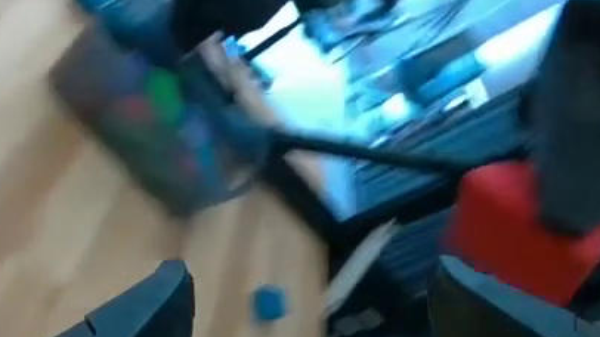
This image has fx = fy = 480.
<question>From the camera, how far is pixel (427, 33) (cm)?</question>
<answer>336.1</answer>
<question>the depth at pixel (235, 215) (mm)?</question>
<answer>545</answer>
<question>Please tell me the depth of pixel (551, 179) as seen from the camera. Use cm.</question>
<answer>13.0</answer>
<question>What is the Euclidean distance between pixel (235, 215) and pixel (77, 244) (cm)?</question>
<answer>21.8</answer>
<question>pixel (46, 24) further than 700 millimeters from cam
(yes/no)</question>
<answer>No</answer>
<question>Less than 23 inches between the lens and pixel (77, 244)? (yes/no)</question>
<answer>Yes</answer>
